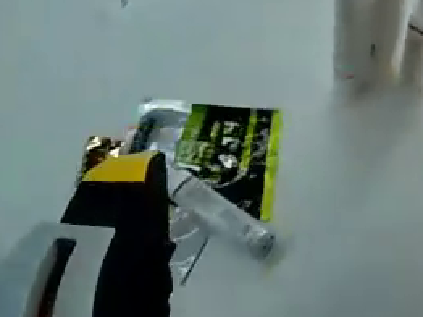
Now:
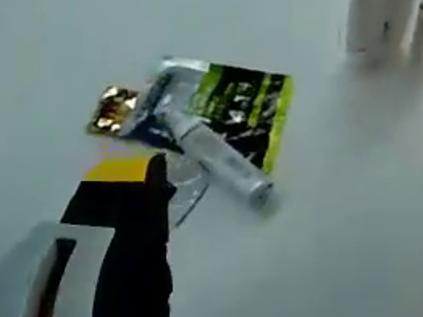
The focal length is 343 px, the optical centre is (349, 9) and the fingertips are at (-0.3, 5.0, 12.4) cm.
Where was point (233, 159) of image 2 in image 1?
[228, 211]
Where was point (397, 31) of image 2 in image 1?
[386, 52]
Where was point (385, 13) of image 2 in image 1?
[371, 35]
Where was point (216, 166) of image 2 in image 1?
[212, 220]
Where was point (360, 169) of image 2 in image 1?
[361, 206]
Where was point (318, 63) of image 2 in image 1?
[306, 94]
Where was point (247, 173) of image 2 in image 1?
[246, 226]
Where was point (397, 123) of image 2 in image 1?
[393, 151]
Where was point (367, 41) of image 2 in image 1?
[355, 67]
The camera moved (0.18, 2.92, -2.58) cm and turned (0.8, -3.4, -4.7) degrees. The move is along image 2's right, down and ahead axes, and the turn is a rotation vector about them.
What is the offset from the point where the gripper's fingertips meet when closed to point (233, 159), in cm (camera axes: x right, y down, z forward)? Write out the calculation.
In image 1: (228, 211)
Lens distortion: too large to triangulate
Estimated depth ≈ 23.7 cm
Right of the camera ≈ -9.1 cm
Down from the camera ≈ 11.6 cm
Offset = (right, down, depth) - fingertips = (-9.1, 11.6, 23.7) - (-0.3, 5.0, 12.4) = (-8.8, 6.6, 11.3) cm
Would the fingertips close on that exact spot? no
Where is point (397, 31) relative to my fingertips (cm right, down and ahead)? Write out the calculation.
In image 1: (386, 52)
Lens distortion: small
Corrected for the turn = (386, 52) rotated by (-0.8, 3.4, 4.7) degrees = (403, 61)
Shift in y = 61 - 31 = 30 px
Pixels from centre = 61 - 9 = 52 px
Depth = (focal length × move down - pixels from centre × move ahead) / shift = (343 × 2.92 - 52 × (-2.58)) / 30 = (1001.56 - (-134.16)) / 30 = 1135.72 / 30 = 37.9 cm
Right of the camera = (x - centre x) × depth / focal length = (397 - 349) × 37.9 / 343 = 5.3 cm
Down from the camera = (y - centre y) × depth / focal length = (31 - 9) × 37.9 / 343 = 2.4 cm
Offset = (right, down, depth) - fingertips = (5.3, 2.4, 37.9) - (-0.3, 5.0, 12.4) = (5.6, -2.6, 25.5) cm
Would the fingertips close on that exact spot? no
